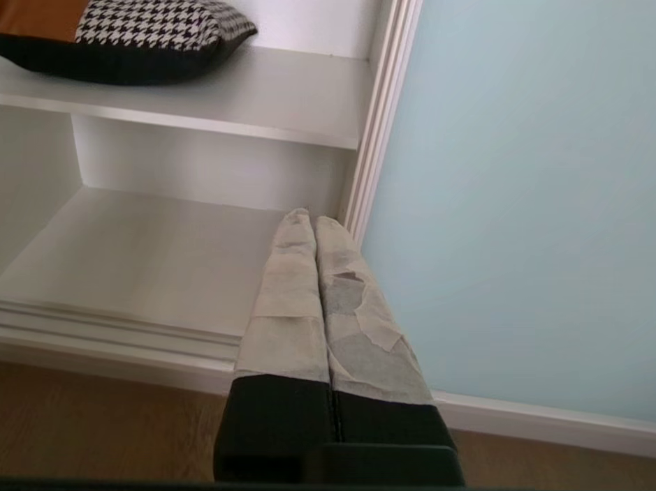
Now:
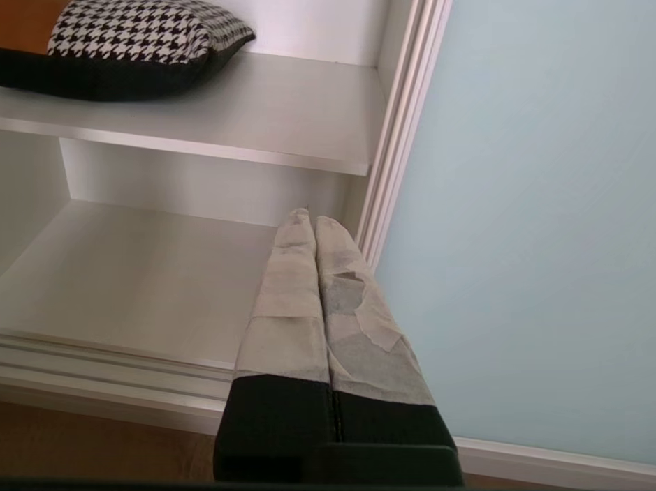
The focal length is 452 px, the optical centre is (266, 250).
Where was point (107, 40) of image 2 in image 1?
[128, 29]
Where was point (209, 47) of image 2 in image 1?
[219, 35]
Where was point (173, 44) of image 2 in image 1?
[187, 33]
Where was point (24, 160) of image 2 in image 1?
[42, 145]
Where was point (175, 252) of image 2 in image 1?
[182, 233]
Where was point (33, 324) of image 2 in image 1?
[53, 295]
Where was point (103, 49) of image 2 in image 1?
[124, 38]
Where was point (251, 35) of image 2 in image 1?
[254, 30]
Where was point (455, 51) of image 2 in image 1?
[428, 35]
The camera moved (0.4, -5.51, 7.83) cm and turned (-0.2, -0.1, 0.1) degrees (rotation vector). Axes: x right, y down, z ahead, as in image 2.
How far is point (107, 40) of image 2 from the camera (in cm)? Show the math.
Same point in image 1: (128, 29)
Lens distortion: small
With the camera's turn undone = (128, 29) rotated by (0.2, 0.1, -0.1) degrees = (128, 27)
Shift in x = 128 - 107 = 21 px
Pixels from centre = 128 - 266 = -138 px
Depth = (focal length * move right - pixels from centre * move ahead) / shift = (452 * 0.4 - (-138) * 7.83) / 21 = (180.8 - (-1080.54)) / 21 = 1261.34 / 21 = 60.1 cm
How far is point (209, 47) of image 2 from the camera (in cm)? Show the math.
Same point in image 1: (219, 35)
Lens distortion: small
With the camera's turn undone = (219, 35) rotated by (0.2, 0.1, -0.1) degrees = (219, 33)
Shift in y = 33 - 47 = -14 px
Pixels from centre = 33 - 250 = -217 px
Depth = (focal length * move down - pixels from centre * move ahead) / shift = (452 * (-5.51) - (-217) * 7.83) / (-14) = (-2490.52 - (-1699.11)) / (-14) = -791.41 / (-14) = 56.5 cm
